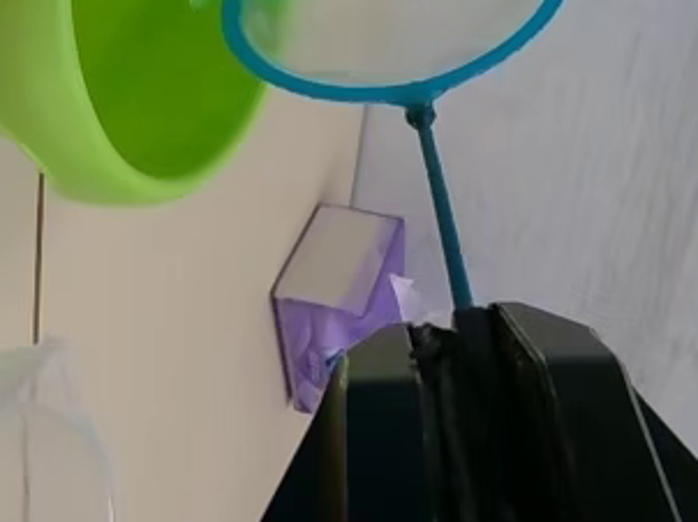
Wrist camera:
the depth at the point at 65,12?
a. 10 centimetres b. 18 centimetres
b. 18 centimetres

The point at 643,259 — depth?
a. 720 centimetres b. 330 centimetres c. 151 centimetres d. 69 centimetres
d. 69 centimetres

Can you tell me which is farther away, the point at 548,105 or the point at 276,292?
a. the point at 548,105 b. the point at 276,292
a. the point at 548,105

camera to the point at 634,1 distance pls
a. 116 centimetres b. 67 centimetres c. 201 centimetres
b. 67 centimetres

